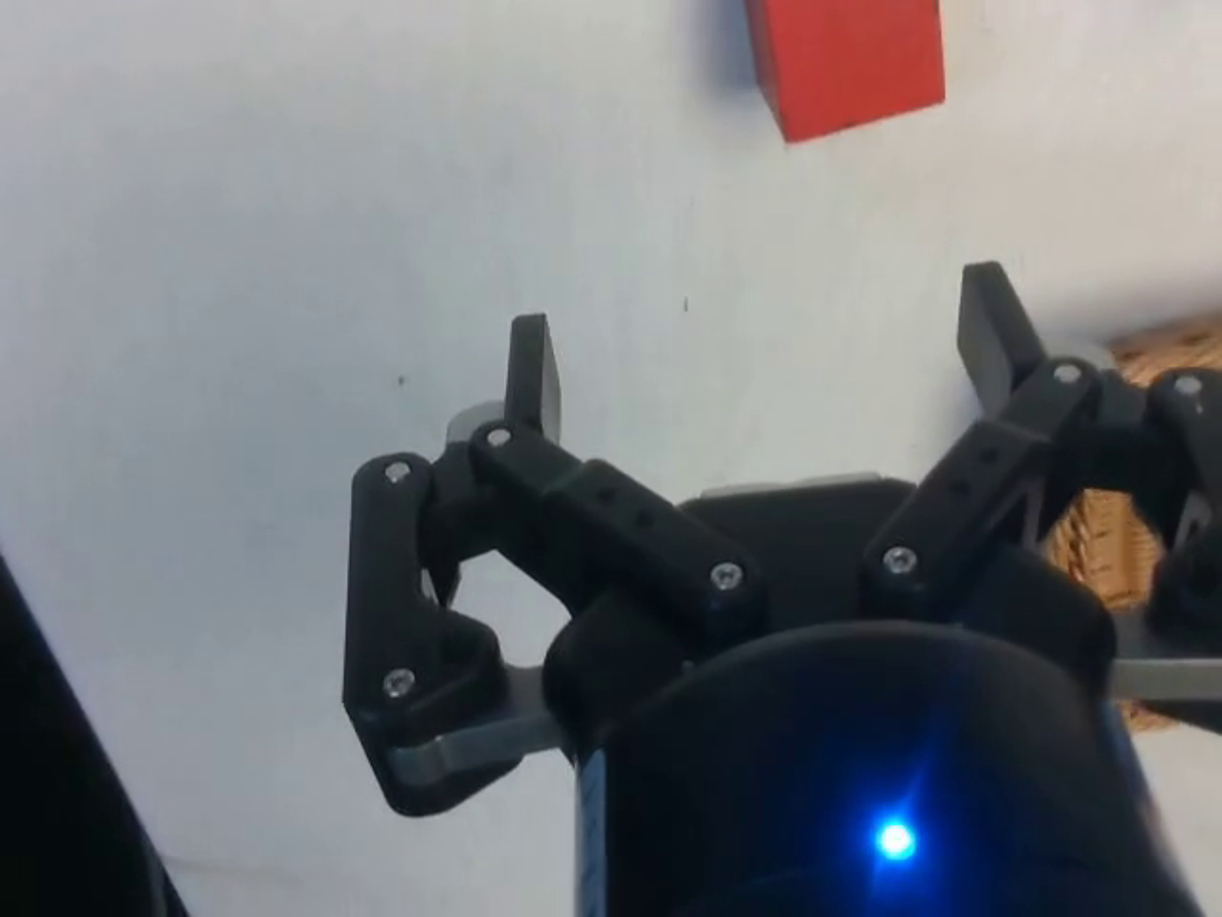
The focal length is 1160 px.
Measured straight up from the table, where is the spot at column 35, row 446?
0.000 m
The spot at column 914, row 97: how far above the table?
0.052 m
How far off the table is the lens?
0.383 m
